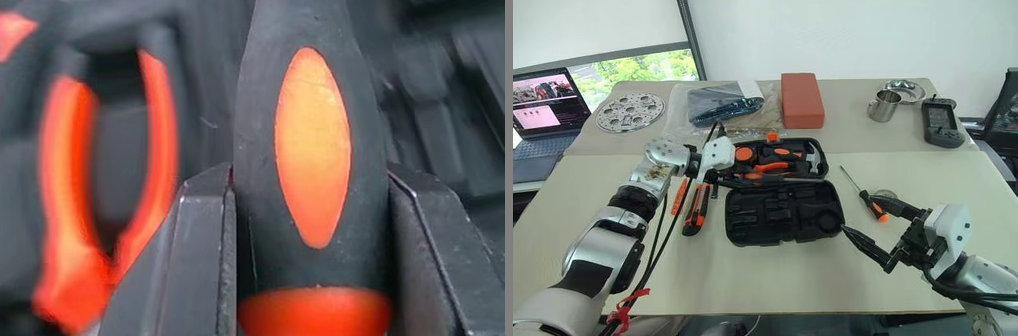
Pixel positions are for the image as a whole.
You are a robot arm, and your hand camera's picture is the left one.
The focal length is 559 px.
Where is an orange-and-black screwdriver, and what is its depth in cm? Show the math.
Position in the image: (310, 103)
Endpoints: (237, 93), (372, 89)
Span in pixels = √((372 - 237)² + (93 - 89)²) = 135 px
Real span ≈ 2.1 cm
Depth = focal length · real span / span in pixels = 559 · 2.1 / 135 = 8.7 cm
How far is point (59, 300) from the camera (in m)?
0.15
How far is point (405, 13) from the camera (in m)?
0.19
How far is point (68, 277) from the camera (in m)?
0.16
